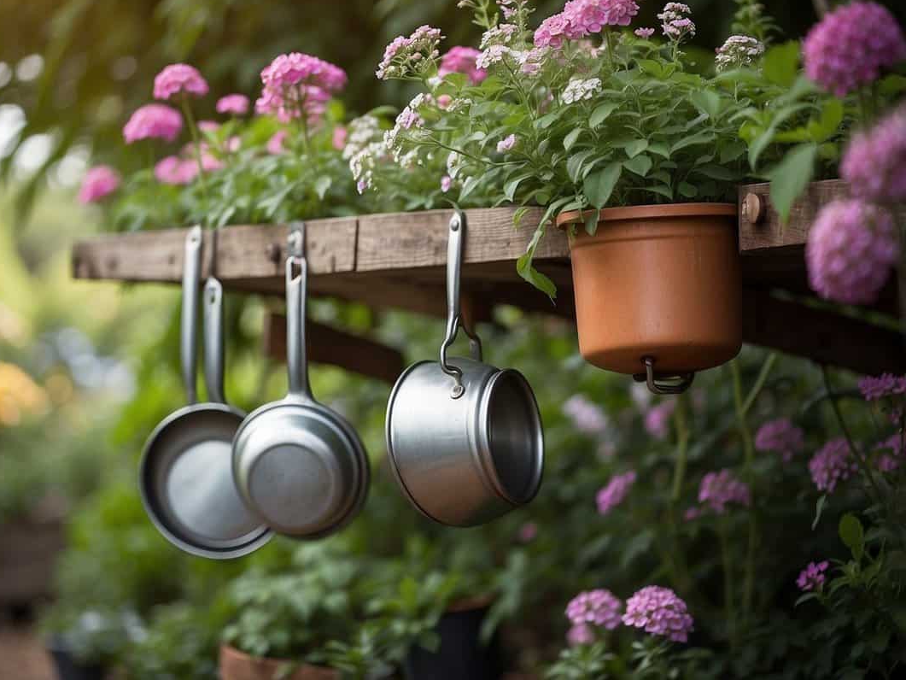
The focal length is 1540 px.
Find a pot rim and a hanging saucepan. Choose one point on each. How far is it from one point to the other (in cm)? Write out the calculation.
Pot rim: pixel (651, 212), depth ≈ 138.9 cm
Hanging saucepan: pixel (199, 442), depth ≈ 180.5 cm
Difference across the image ≈ 51.7 cm
Depth difference = 180.5 - 138.9 = 41.6 cm
Straight-line distance = sqrt(difference across the image^2 + depth difference^2) = sqrt(51.7^2 + 41.6^2) = 66.4 cm
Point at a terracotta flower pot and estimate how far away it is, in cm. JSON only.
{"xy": [659, 288], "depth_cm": 140.0}
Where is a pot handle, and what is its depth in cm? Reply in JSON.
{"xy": [456, 304], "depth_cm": 148.8}
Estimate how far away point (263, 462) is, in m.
1.642
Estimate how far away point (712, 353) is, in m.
1.414
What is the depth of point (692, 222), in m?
1.395
